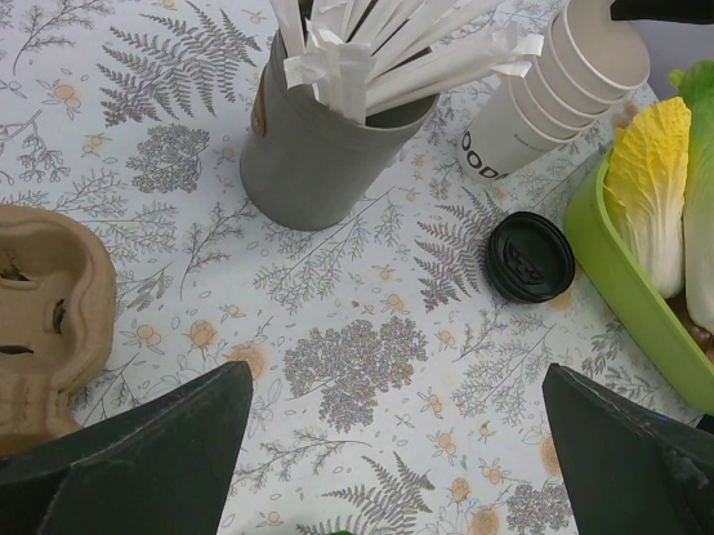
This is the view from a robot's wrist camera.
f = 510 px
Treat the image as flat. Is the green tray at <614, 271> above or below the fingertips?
Above.
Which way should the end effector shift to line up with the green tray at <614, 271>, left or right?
Right.
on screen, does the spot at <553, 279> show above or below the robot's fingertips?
Above.
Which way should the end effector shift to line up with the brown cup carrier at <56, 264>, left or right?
Left.
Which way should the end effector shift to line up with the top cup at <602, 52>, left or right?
Right.
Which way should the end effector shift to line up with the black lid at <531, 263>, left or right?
Right.
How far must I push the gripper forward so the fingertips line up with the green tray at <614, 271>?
Approx. 28.4 centimetres.
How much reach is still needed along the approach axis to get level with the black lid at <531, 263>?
Approx. 28.3 centimetres.
